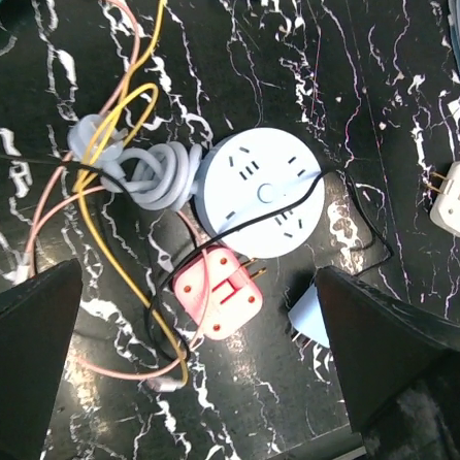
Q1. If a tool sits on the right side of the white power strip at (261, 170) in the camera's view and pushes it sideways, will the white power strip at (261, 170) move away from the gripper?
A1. No

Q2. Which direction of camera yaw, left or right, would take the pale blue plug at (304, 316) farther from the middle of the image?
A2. Left

